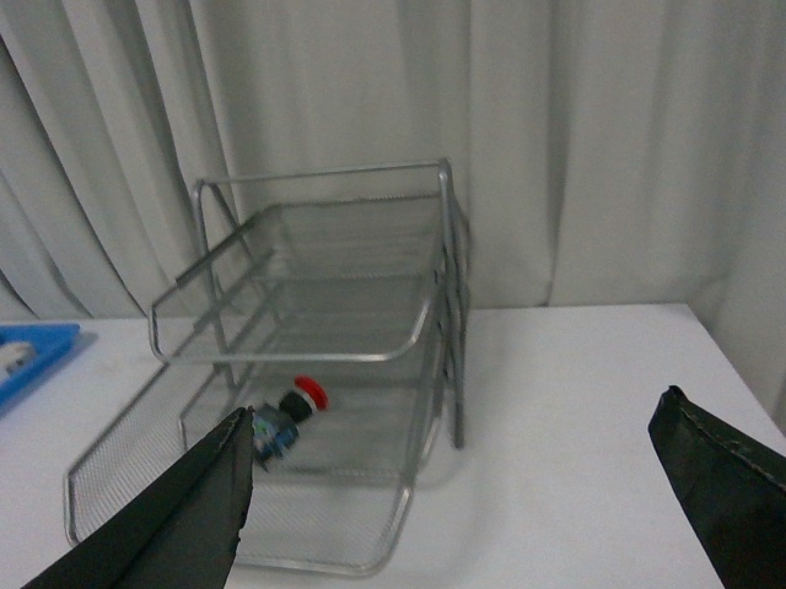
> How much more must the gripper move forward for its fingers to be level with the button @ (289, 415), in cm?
21.0 cm
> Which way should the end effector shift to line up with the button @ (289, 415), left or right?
Left
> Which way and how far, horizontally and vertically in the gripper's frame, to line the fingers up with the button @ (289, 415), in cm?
Left 9.1 cm, down 20.0 cm
